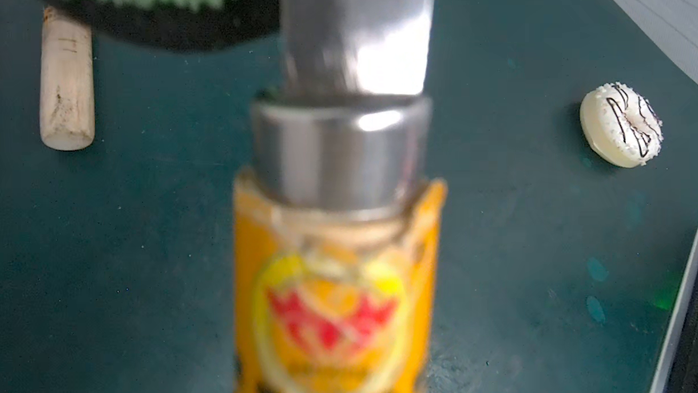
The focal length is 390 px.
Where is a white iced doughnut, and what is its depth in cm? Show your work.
Position in the image: (623, 128)
Endpoints: (590, 146), (650, 105)
Size in the image = √((650 - 590)² + (146 - 105)²) = 73 px
Actual size ≈ 5.9 cm
Depth = focal length × actual size / size in the image = 390 × 5.9 / 73 = 31.5 cm
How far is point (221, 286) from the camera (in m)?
0.20
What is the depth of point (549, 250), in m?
0.28
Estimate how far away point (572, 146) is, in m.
0.32
